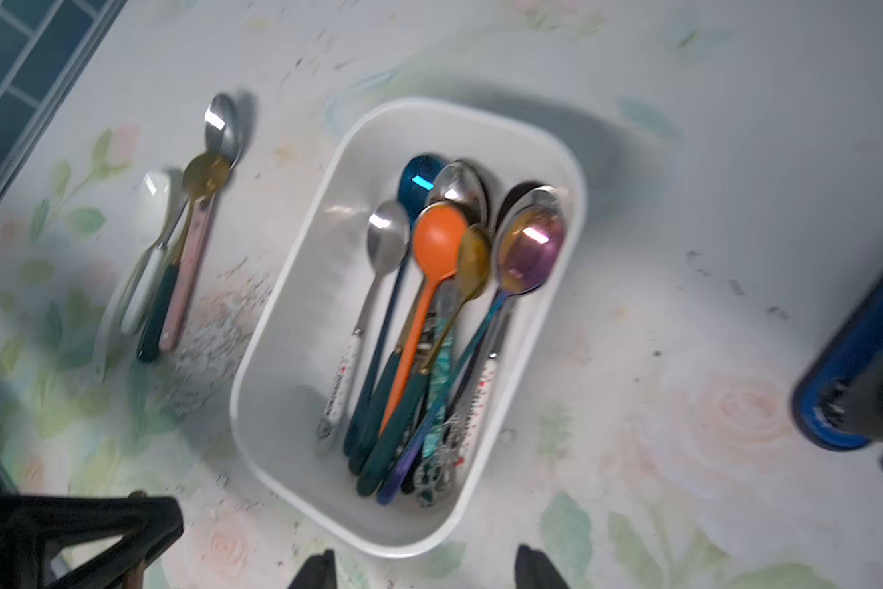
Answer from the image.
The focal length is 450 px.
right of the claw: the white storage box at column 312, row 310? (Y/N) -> N
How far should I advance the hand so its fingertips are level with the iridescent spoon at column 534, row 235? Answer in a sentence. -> Looking down the gripper's axis, the fingertips are behind the iridescent spoon at column 534, row 235 by 21.0 centimeters.
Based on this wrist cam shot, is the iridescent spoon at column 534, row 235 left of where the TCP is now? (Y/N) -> N
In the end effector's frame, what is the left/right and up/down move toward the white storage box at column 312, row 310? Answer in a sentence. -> The in-plane displacement from the gripper axis to the white storage box at column 312, row 310 amounts to 7.6 centimeters to the left and 6.3 centimeters down.
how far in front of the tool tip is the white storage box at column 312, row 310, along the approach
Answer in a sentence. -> Depth-wise, along the approach, the white storage box at column 312, row 310 lies in front of the fingers by 24.0 centimeters.
